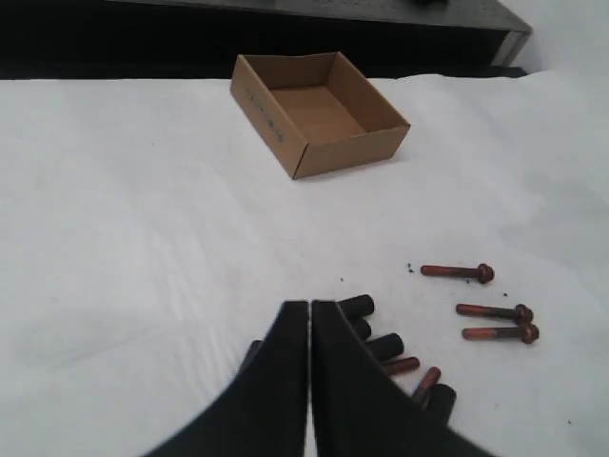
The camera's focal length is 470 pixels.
### What's the range from the camera to pixel (311, 242), in m?
0.434 m.

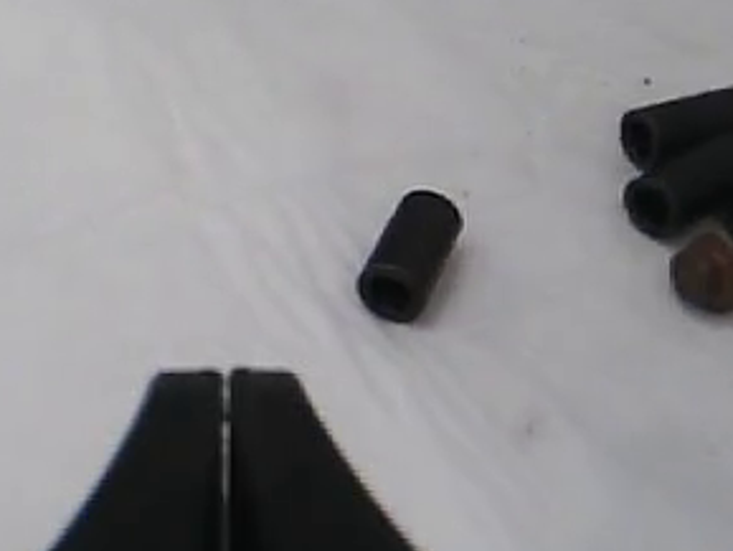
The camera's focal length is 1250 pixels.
### What's the range from the camera to pixel (336, 222), in m?
0.334 m.

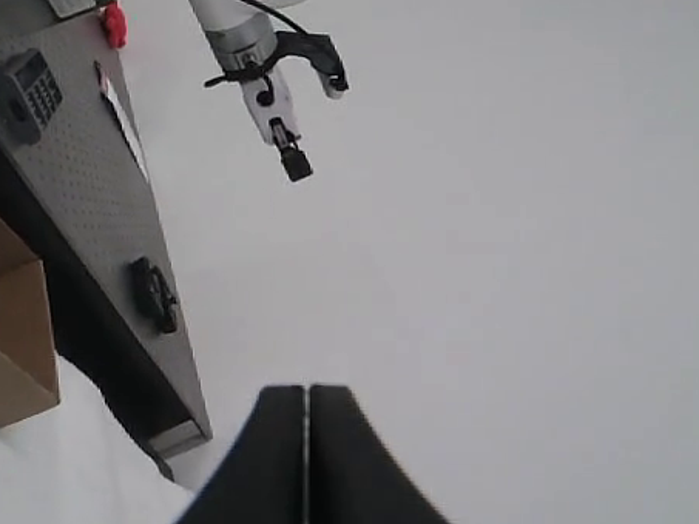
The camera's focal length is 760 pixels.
### What's the range from the camera to pixel (260, 214), in m?
1.300 m.

